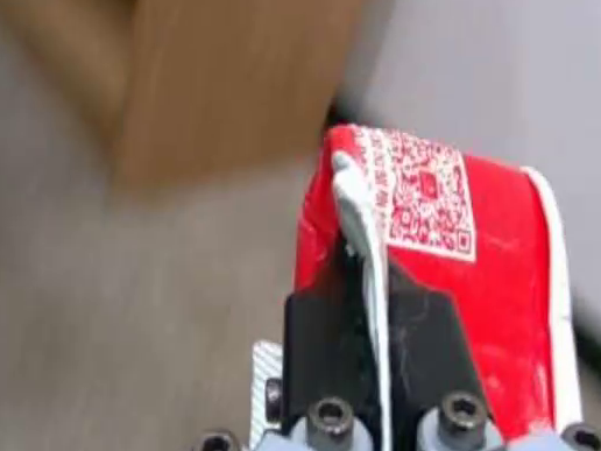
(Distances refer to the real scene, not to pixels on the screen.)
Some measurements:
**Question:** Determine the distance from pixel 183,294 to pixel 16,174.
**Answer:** 17.3 cm

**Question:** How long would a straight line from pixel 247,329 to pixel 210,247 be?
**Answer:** 8.7 cm

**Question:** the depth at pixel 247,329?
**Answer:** 49.2 cm

